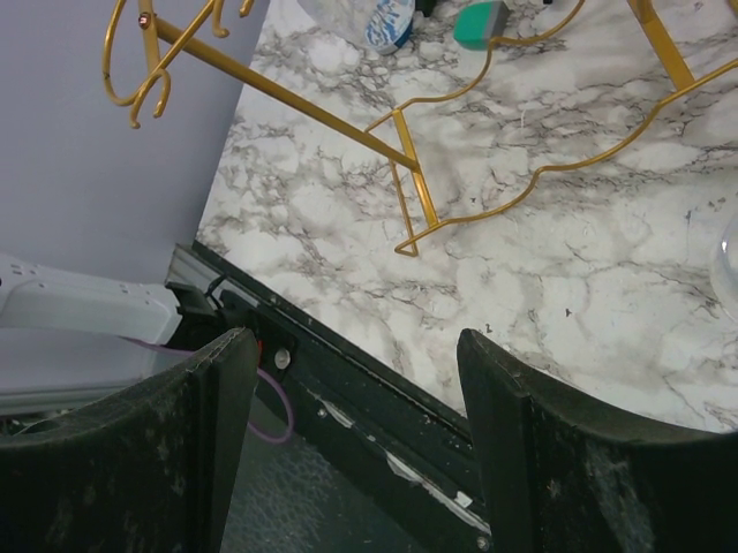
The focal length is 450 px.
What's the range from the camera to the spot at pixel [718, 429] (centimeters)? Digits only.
33.4
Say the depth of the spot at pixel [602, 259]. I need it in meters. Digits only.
0.397
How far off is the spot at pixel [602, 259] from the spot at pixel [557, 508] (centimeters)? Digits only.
37.7
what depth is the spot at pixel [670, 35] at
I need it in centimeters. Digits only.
38.3
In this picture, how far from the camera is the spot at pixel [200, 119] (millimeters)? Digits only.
802
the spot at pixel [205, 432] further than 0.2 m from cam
no
